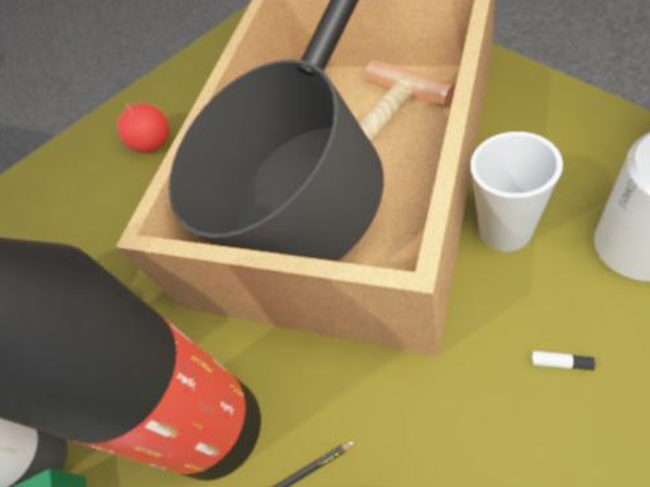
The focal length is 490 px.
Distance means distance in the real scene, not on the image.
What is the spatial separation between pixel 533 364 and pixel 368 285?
163 mm

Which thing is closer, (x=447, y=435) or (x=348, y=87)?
(x=447, y=435)

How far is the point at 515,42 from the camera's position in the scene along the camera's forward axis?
150.4 cm

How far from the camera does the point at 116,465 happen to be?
0.42 m

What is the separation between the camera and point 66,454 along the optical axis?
440 mm

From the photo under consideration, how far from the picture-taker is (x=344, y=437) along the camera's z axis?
395 millimetres

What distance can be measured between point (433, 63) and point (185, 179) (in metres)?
0.34

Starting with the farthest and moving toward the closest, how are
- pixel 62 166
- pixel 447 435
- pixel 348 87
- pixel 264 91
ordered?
pixel 62 166 → pixel 348 87 → pixel 264 91 → pixel 447 435

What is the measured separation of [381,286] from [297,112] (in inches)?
9.04

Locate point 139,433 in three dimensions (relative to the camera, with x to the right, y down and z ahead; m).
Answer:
(-0.108, 0.111, 0.280)

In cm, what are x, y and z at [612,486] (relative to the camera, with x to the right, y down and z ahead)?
(20.1, 17.0, 33.8)

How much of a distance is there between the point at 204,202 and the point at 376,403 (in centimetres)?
24.1

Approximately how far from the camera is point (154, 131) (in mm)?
609

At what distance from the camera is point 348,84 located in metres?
0.63

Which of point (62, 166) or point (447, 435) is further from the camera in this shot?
point (62, 166)

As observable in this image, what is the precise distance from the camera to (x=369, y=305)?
1.184 feet

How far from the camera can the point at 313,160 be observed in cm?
48.6
